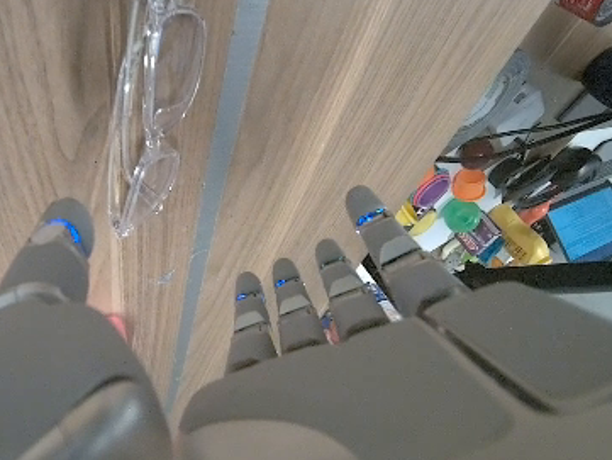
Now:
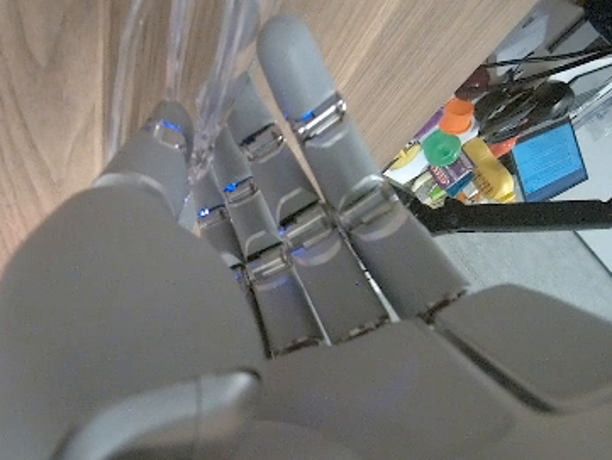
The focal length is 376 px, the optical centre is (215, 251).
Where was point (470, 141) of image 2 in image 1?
[496, 208]
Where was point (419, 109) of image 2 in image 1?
[401, 178]
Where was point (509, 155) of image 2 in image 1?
[545, 220]
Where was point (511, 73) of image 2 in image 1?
[519, 142]
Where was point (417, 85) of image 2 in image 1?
[391, 159]
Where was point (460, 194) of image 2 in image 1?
[493, 260]
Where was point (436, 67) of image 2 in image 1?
[405, 143]
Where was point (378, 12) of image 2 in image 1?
[332, 106]
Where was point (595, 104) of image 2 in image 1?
out of view
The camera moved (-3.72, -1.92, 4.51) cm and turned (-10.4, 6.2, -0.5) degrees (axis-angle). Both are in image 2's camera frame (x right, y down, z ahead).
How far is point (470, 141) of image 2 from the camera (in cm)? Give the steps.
Same point in image 1: (496, 208)
Lens distortion: small, but non-square pixels can throw off triangulation
Estimated depth ≈ 100.7 cm
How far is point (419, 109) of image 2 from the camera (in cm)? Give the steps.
Same point in image 1: (401, 178)
Lens distortion: small, but non-square pixels can throw off triangulation
Estimated depth ≈ 35.5 cm
